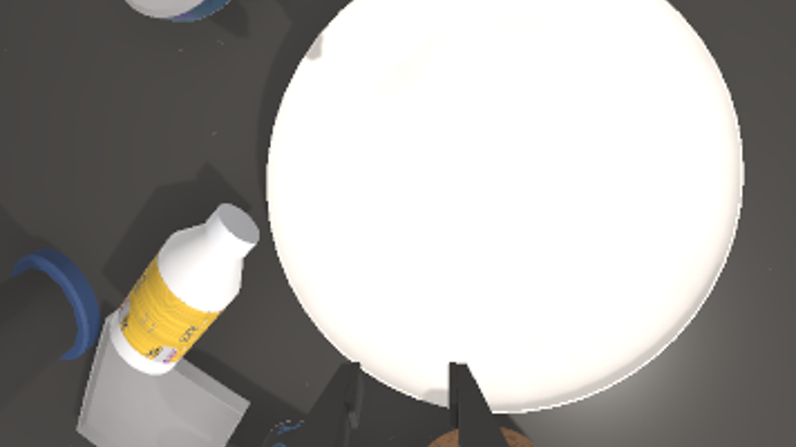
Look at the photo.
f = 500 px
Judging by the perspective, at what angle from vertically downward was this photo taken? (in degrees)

17°

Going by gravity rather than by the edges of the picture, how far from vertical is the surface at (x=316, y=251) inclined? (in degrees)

62°

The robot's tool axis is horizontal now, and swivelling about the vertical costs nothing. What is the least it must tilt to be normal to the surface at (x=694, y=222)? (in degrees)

65°

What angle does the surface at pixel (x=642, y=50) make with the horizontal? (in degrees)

24°

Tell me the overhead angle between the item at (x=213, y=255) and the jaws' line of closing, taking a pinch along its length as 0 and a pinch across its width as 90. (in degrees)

44°

